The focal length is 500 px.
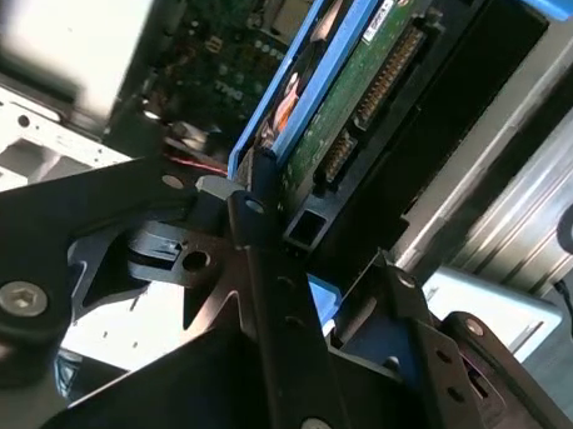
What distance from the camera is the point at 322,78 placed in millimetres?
143

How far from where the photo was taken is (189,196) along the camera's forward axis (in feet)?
0.365

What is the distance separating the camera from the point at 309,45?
0.595 ft

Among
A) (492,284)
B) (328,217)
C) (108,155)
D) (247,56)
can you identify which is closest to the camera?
(328,217)

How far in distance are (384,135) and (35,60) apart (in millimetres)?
272

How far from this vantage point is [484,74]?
0.107m

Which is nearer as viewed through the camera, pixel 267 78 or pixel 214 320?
pixel 214 320

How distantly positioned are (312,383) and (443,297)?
525mm

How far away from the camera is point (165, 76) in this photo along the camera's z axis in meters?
0.446

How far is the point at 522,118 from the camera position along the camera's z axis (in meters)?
0.325

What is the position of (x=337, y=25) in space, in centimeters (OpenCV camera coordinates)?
(1.6, -6.0, 16.0)

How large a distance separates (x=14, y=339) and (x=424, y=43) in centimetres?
9.4

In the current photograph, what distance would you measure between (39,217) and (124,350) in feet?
1.984

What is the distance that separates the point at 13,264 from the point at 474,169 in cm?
32.1

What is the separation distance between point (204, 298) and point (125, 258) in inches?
0.75

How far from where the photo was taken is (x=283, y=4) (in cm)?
42.1

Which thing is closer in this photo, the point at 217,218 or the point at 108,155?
the point at 217,218

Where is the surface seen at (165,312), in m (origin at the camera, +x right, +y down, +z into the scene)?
(-0.150, 0.122, 0.607)

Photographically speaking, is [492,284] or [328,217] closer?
[328,217]

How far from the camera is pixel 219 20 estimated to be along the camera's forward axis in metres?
0.429

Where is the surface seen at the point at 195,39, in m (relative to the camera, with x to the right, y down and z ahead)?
(-0.080, -0.153, 0.435)

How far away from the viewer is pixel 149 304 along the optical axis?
59.9 centimetres

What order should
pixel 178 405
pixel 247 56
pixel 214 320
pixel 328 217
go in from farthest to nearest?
pixel 247 56
pixel 328 217
pixel 214 320
pixel 178 405
